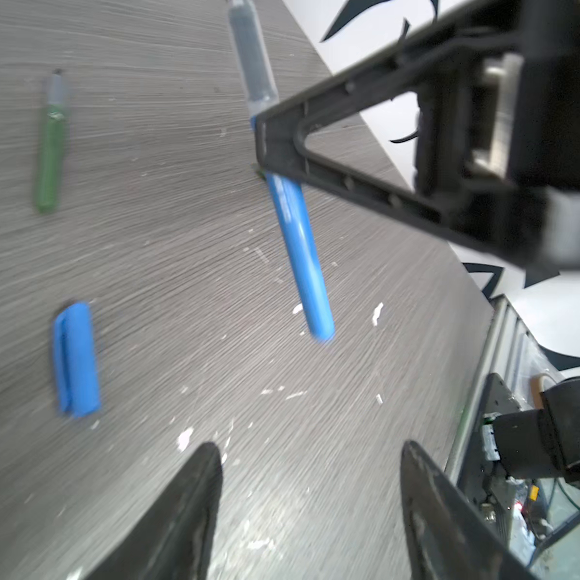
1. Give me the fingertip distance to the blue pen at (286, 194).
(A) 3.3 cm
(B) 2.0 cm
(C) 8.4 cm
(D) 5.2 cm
(C) 8.4 cm
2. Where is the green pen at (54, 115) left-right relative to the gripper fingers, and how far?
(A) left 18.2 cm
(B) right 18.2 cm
(A) left 18.2 cm
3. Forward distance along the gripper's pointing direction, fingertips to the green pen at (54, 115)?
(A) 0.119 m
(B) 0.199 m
(B) 0.199 m
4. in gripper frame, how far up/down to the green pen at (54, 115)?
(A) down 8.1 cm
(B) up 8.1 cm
(B) up 8.1 cm
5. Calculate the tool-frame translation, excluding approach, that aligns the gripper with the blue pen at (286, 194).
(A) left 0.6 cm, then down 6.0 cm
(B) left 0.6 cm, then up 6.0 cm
(B) left 0.6 cm, then up 6.0 cm
